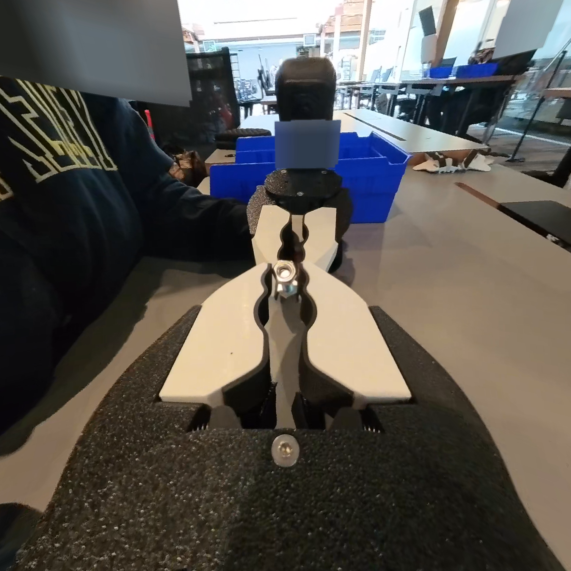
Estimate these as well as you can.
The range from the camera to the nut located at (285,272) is 14.7 centimetres.
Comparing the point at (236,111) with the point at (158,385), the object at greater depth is the point at (236,111).
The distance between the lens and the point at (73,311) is 22.8 centimetres.
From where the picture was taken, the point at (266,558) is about 3.6 centimetres away.
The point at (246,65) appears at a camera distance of 470.7 centimetres.
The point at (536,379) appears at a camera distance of 18.7 centimetres.
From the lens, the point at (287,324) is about 24.2 centimetres away.
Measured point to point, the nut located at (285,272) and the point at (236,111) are 149.2 centimetres apart.
